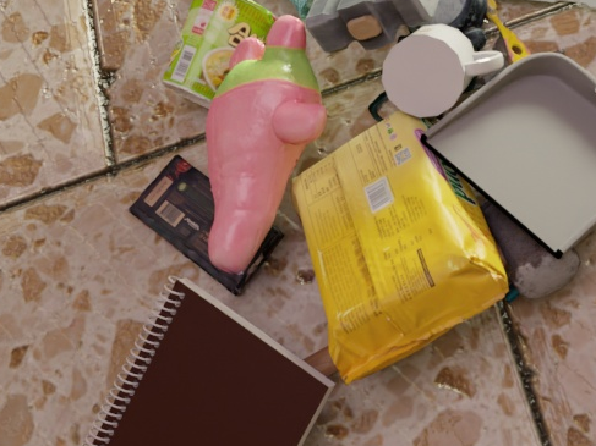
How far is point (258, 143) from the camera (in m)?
0.981
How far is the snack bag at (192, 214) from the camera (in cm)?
108.7
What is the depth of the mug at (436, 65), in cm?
104.1
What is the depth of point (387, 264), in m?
0.941
